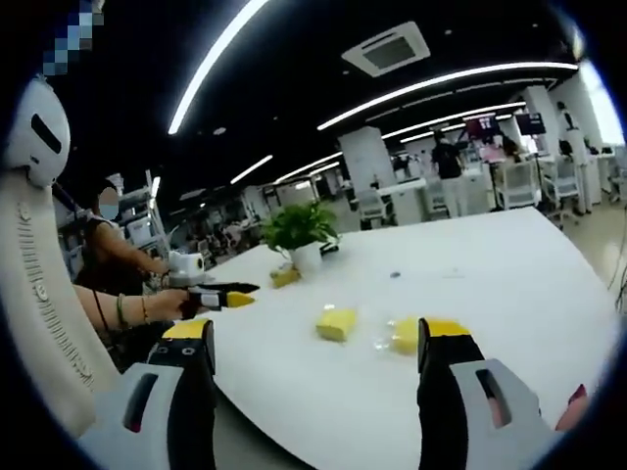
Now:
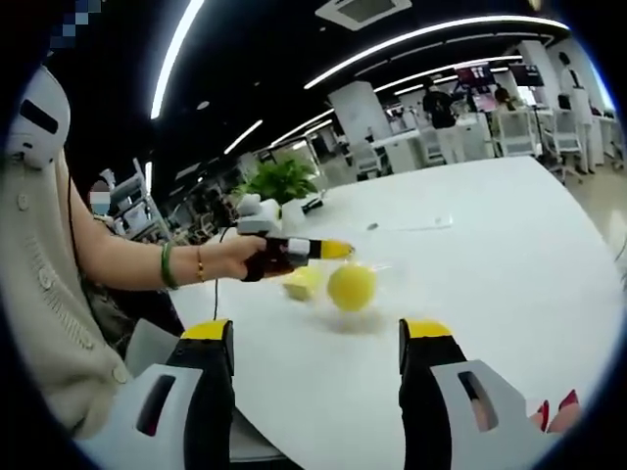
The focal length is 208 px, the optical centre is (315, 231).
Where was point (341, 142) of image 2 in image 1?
[344, 186]
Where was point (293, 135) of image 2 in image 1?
[298, 174]
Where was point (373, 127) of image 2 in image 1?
[379, 174]
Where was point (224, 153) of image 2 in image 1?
[231, 182]
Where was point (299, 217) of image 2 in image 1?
[316, 260]
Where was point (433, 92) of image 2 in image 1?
[443, 144]
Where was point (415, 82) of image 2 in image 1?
[423, 130]
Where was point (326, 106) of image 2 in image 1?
[335, 149]
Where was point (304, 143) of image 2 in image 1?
[307, 183]
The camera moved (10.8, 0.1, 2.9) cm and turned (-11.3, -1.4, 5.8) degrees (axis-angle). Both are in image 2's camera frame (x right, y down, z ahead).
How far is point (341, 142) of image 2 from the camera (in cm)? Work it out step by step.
In image 1: (344, 186)
Lens distortion: too large to triangulate
Estimated depth ≈ 551.8 cm
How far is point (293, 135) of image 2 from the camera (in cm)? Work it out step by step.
In image 1: (298, 174)
Lens distortion: too large to triangulate
Estimated depth ≈ 553.9 cm
